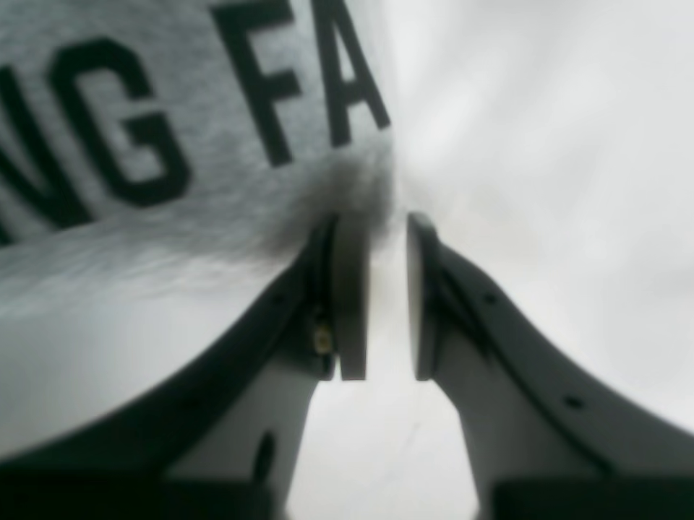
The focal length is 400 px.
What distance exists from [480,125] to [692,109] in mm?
67

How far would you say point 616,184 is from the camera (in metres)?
0.120

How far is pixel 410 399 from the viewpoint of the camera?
0.136m

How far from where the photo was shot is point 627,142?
118 millimetres

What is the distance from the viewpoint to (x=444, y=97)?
0.122 metres

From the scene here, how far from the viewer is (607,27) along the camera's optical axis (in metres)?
0.114

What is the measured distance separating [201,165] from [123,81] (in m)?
0.034

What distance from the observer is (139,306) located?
0.141 meters

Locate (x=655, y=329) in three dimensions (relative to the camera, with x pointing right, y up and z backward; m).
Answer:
(0.105, -0.024, -0.125)

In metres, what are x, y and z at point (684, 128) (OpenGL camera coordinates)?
(0.107, 0.042, -0.115)

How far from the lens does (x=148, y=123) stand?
0.433 feet

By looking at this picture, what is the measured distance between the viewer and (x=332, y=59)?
124mm

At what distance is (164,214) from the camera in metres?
0.135

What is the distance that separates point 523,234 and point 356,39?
81mm

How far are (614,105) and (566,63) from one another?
20 mm

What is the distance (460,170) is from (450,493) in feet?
0.373

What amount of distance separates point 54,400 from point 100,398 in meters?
0.017

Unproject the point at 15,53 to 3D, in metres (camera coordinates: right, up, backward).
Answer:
(-0.102, 0.064, -0.132)
